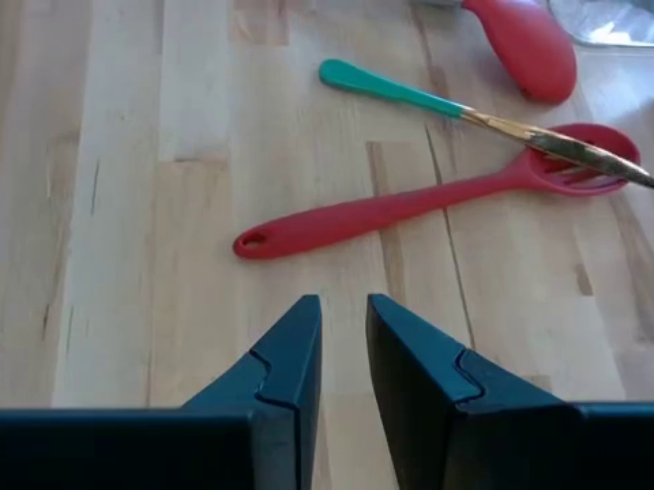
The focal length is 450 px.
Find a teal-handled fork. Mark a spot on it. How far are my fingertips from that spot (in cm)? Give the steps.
Where the fingertips would meet: pixel (352, 317), depth ≈ 10.9 cm
Teal-handled fork: pixel (476, 117), depth ≈ 29.3 cm
Ahead = object depth - fingertip depth = 29.3 - 10.9 = 18.4 cm
Right of the fingertips ≈ 10.0 cm
Down from the fingertips ≈ -10.1 cm
Distance = √(ahead² + right² + down²) = √(18.4² + 10.0² + (-10.1)²) = 23.3 cm
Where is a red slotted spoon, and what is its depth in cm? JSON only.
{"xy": [423, 204], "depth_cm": 26.5}
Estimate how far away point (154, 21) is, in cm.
30.3
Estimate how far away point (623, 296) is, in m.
0.274
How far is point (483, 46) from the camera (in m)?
0.334
